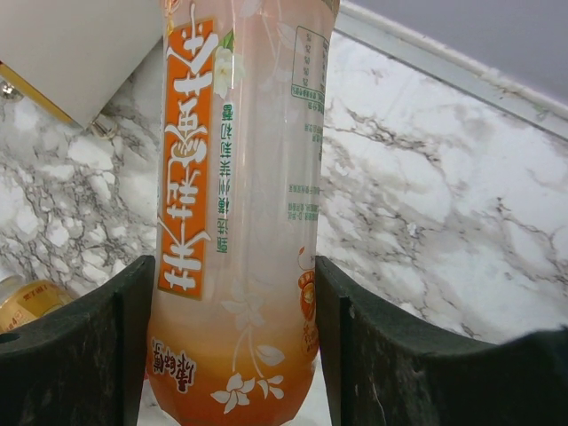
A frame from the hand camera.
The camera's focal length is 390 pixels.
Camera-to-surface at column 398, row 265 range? 363 millimeters
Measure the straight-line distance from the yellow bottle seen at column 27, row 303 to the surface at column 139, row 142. 192 millimeters
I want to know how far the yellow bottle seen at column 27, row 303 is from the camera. 315 millimeters
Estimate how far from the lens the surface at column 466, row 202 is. 372 millimeters
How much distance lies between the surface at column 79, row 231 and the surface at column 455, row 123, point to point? 397 millimeters
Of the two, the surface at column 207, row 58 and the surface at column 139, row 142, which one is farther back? The surface at column 139, row 142
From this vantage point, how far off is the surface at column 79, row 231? 388 millimeters
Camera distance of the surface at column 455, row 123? 389 millimeters
